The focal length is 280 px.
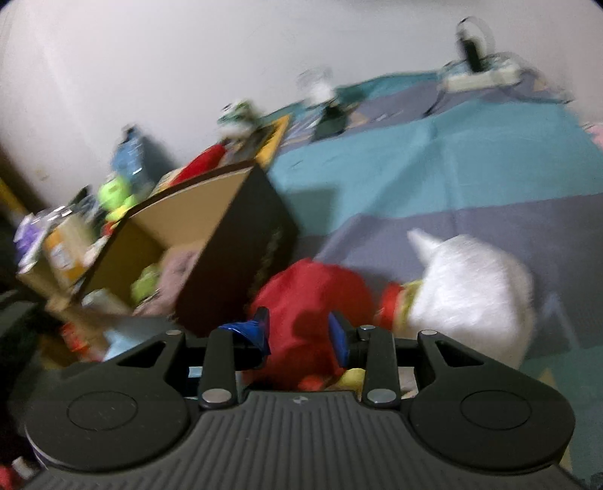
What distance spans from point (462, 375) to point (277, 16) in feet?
2.144

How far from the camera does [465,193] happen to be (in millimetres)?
260

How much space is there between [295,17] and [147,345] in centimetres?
62.6

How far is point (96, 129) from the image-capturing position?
773 mm

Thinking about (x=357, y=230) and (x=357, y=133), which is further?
(x=357, y=133)

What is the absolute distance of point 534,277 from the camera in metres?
0.169

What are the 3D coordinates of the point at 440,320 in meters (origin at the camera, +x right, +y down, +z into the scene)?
(0.069, 0.037, 0.127)

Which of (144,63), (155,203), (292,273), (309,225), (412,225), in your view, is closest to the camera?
(292,273)

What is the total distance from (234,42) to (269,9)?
0.118 meters

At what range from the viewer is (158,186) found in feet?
2.478

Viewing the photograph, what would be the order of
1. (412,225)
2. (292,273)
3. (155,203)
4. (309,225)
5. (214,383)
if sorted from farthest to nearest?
(155,203), (309,225), (412,225), (292,273), (214,383)

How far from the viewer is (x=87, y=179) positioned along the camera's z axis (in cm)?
102.6

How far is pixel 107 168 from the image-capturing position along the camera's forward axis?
93.5 centimetres

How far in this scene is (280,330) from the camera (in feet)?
0.585

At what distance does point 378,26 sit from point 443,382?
1.987 ft

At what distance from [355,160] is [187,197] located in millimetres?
250

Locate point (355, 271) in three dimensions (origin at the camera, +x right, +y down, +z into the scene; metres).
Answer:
(0.051, 0.022, 0.264)

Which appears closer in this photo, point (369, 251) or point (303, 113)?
point (369, 251)

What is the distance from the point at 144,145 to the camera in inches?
31.81

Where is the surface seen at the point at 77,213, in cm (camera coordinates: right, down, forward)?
(-76.0, -11.5, 71.8)

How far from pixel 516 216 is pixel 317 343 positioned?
219 mm

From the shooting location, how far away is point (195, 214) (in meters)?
0.400

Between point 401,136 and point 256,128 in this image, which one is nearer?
point 401,136
